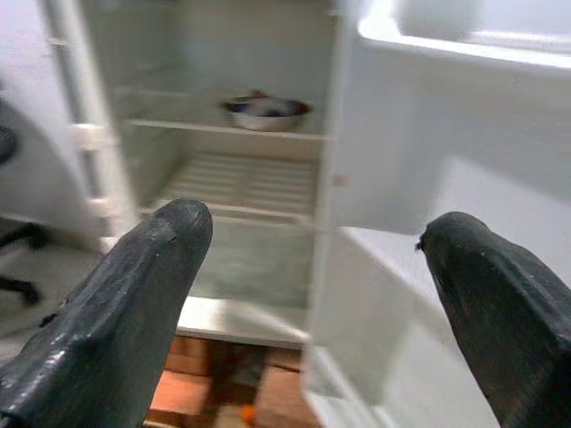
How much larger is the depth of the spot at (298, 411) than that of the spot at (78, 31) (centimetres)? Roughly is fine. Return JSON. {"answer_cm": 17}
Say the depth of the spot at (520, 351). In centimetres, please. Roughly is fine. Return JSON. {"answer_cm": 6}
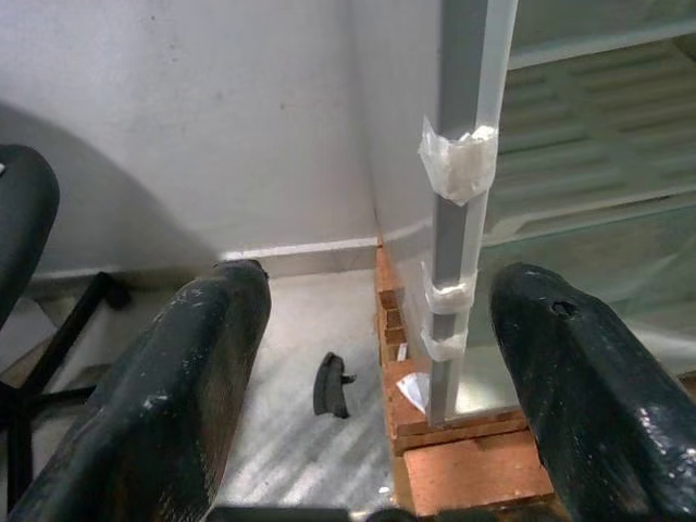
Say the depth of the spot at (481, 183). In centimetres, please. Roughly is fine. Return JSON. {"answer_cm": 24}
